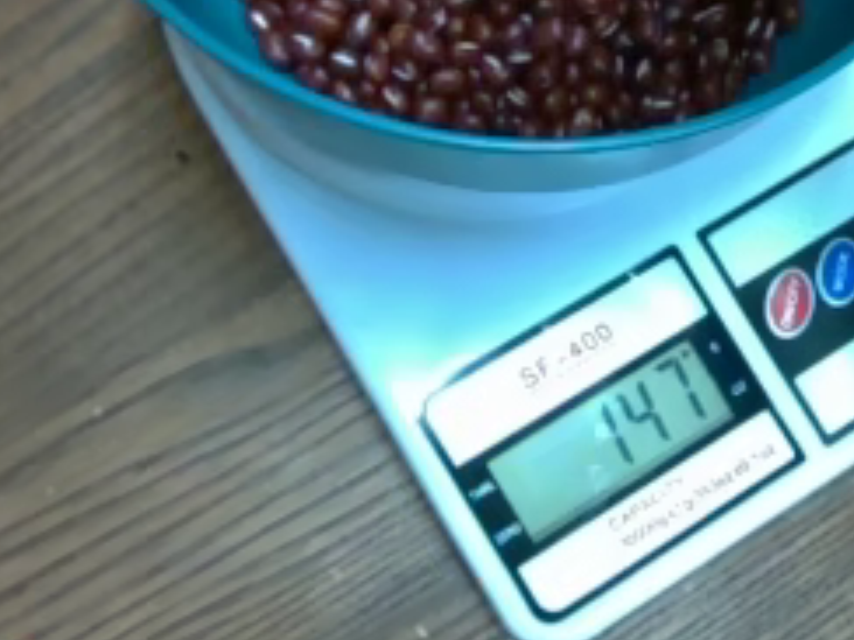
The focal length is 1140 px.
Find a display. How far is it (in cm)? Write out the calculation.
Pixel: (645, 417)
Opposite edges: (511, 502), (713, 376)
Size in the image = sqrt((713 - 511)^2 + (502 - 376)^2) = 238 px
Actual size ≈ 5.2 cm
Distance from the camera = focal length * actual size / size in the image = 1140 * 5.2 / 238 = 24.9 cm
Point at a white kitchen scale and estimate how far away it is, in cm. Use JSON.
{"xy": [645, 347], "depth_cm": 25.0}
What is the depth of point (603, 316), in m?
0.249
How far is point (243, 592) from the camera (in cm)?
24.6
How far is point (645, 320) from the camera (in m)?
0.250
